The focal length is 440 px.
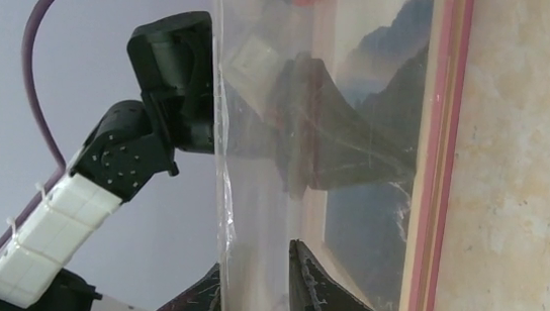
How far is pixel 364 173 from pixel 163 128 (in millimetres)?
174

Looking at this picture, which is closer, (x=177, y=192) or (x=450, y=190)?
(x=450, y=190)

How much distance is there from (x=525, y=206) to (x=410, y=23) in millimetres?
166

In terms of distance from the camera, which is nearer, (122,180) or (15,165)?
(122,180)

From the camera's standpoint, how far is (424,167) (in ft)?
1.128

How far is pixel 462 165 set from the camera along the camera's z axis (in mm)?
323

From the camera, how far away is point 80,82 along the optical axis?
0.789 metres

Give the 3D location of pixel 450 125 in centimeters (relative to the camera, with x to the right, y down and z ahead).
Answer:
(13.4, -2.2, 33.3)

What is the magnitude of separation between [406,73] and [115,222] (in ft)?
2.189

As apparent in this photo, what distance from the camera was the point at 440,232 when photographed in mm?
343

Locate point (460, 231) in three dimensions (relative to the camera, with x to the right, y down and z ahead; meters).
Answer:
(0.138, 0.057, 0.320)

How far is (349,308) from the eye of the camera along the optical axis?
86 millimetres

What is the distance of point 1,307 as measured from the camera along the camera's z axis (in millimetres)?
433

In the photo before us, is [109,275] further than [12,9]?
Yes

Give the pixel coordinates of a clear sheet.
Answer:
(256, 145)

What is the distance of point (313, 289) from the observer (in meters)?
0.097

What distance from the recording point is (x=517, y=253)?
260 mm

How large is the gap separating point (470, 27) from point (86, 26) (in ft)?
2.185
